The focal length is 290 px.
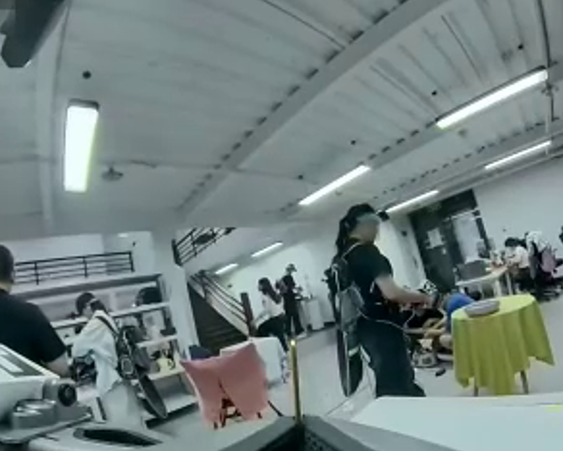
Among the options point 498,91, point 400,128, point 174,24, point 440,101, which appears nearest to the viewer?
point 174,24

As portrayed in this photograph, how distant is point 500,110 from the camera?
3437 mm

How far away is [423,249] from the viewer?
15.058 ft

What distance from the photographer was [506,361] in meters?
1.360

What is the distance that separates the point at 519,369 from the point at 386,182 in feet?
12.796

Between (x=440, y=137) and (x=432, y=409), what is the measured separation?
156.87 inches

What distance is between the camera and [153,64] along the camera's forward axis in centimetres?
197.3

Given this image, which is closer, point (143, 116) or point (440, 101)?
point (143, 116)

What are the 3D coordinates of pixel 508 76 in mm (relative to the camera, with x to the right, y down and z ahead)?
(2513, -1814, 2697)

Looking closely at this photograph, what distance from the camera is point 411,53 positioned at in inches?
92.33

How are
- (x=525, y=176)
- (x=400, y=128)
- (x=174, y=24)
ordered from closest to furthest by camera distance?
(x=174, y=24)
(x=400, y=128)
(x=525, y=176)

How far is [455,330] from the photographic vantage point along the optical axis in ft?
5.653

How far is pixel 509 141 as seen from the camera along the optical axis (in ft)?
13.937

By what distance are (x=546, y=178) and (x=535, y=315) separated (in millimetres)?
4350

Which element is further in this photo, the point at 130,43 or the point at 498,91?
the point at 498,91

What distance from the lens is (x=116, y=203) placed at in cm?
380.7

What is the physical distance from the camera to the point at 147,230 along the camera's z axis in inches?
166.55

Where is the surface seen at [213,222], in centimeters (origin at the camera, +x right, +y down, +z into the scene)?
(-111.2, -6.0, 473.0)

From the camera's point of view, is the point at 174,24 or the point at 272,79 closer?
the point at 174,24

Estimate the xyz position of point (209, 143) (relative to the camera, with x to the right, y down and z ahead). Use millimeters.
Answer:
(-782, -899, 3156)

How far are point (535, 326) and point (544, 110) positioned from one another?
4.075 m

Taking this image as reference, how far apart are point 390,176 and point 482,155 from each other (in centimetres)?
174.6

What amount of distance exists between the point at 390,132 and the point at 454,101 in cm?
89.1
